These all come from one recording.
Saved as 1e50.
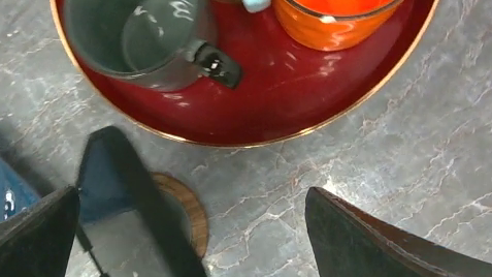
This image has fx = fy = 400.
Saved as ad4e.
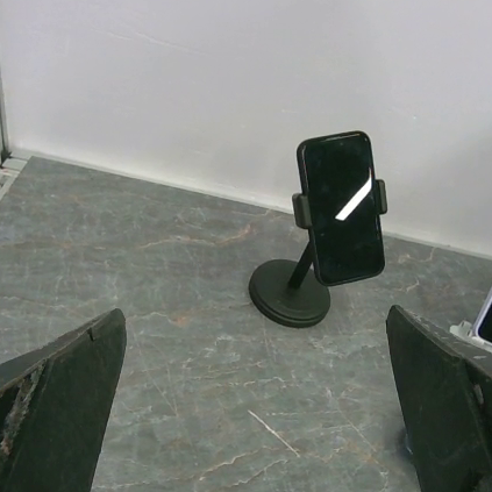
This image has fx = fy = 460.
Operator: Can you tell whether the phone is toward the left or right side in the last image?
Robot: right
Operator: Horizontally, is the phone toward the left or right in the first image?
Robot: left
